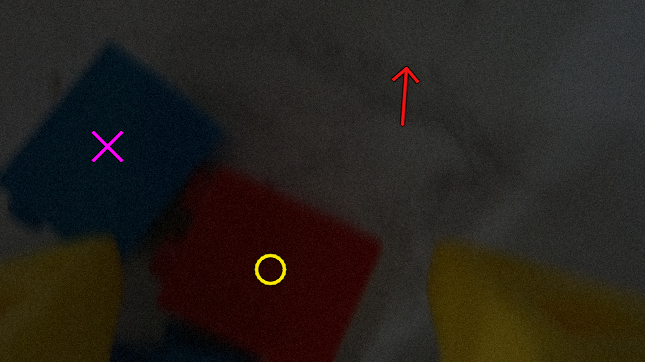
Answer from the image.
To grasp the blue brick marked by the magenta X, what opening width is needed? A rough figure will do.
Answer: Looks like 0.04 metres.
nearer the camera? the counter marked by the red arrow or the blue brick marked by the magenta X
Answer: The blue brick is in front.
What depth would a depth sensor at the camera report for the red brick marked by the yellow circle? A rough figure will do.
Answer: That's 0.10 metres.
